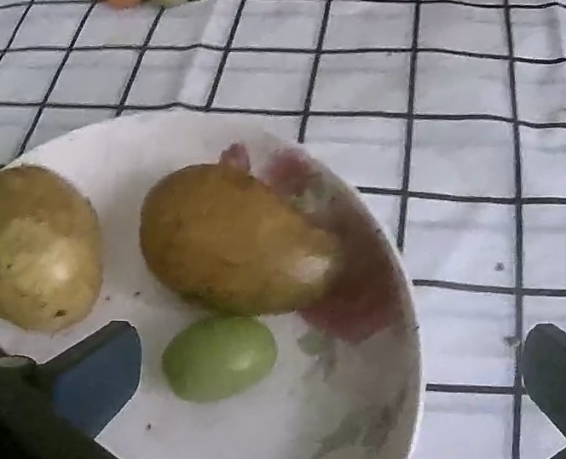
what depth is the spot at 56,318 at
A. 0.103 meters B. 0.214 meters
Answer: B. 0.214 meters
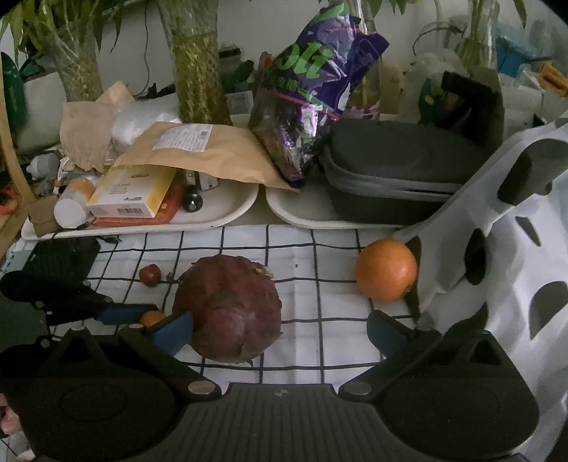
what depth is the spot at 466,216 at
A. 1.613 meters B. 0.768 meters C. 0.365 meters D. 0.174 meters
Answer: D. 0.174 meters
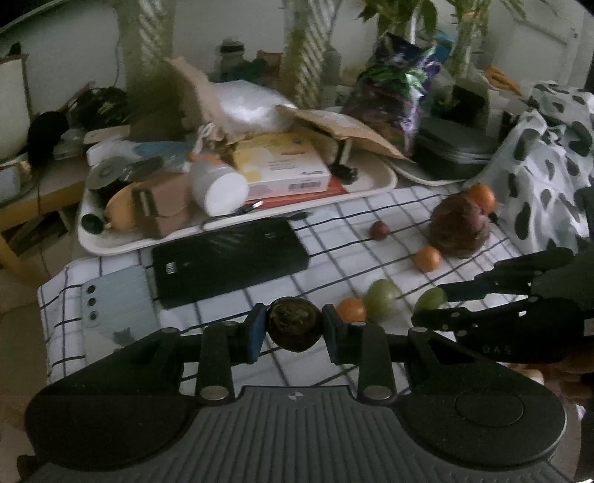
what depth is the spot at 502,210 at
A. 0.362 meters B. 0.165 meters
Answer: A. 0.362 meters
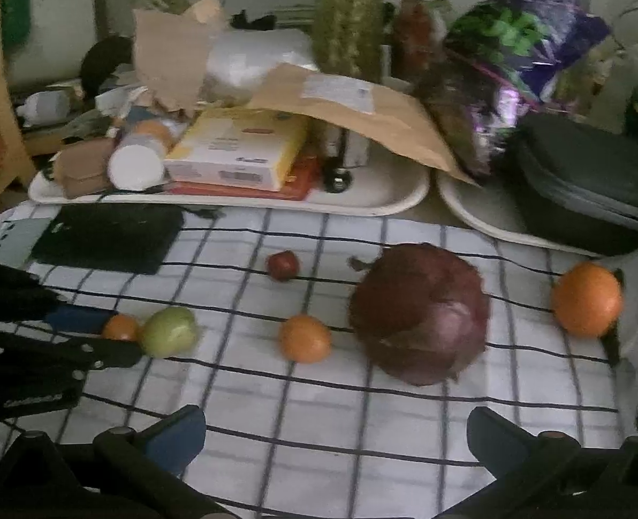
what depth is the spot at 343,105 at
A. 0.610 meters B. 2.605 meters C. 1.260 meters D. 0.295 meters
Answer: D. 0.295 meters
